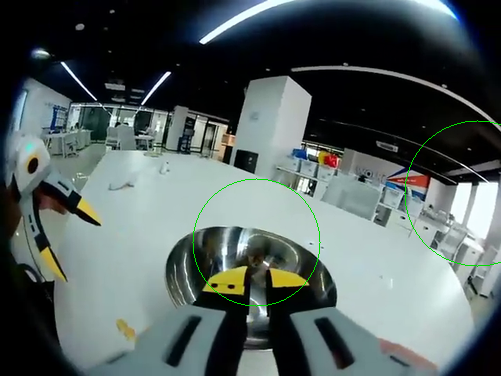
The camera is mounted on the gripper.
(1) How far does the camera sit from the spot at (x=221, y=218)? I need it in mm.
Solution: 482 mm.
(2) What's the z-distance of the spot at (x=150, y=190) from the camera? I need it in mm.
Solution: 532 mm.
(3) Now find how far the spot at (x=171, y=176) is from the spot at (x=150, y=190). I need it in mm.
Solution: 249 mm.
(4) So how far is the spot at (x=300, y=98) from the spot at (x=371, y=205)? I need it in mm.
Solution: 2825 mm.
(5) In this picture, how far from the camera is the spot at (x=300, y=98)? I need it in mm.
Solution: 3000 mm.
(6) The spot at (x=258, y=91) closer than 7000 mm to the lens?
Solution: Yep.
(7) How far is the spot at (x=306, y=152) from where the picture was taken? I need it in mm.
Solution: 2703 mm.
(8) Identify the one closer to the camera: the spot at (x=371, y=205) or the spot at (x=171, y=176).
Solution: The spot at (x=171, y=176).
